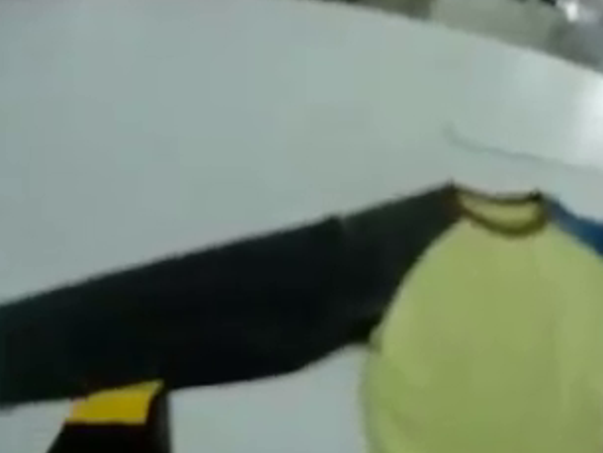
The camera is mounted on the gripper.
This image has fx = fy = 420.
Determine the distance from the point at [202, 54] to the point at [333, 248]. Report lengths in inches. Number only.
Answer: 16.9
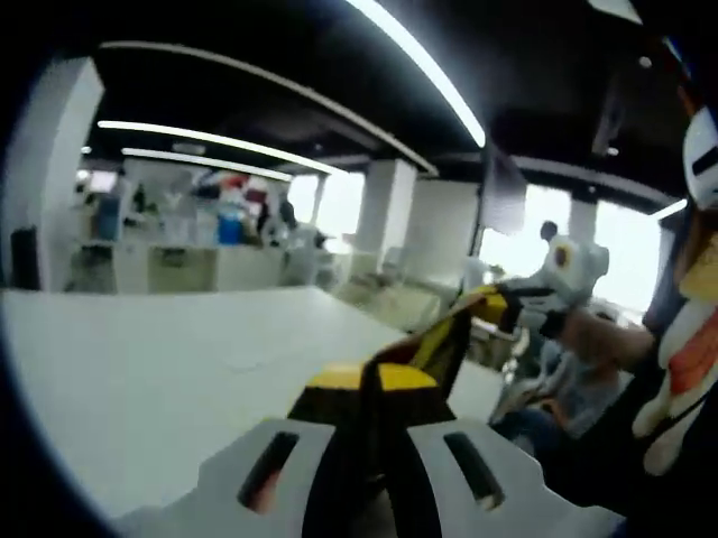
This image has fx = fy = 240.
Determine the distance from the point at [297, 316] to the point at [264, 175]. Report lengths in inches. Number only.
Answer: 321.0
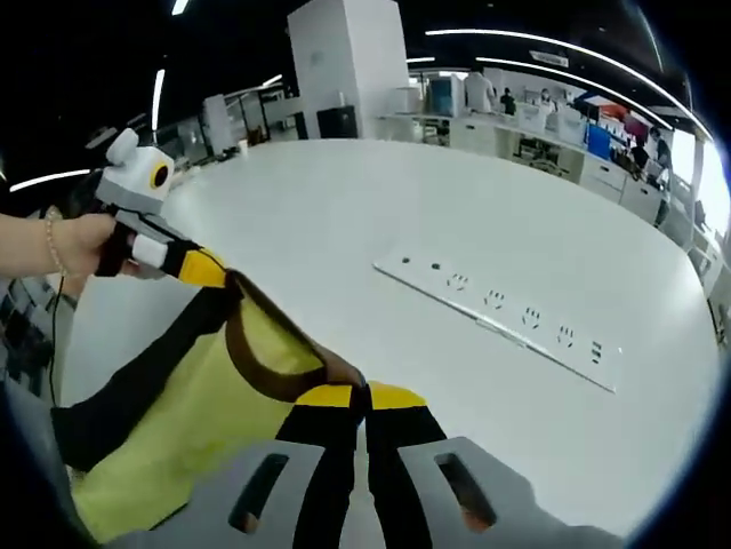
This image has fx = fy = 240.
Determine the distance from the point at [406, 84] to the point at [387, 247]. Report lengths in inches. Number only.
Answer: 125.7
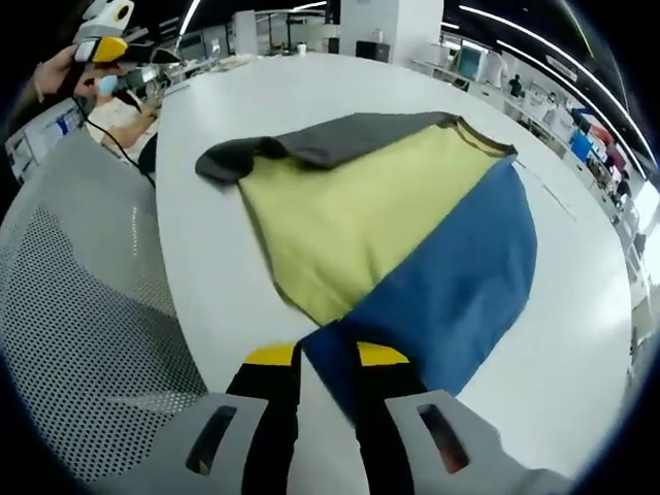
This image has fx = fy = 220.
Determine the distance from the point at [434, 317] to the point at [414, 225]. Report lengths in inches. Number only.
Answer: 3.0
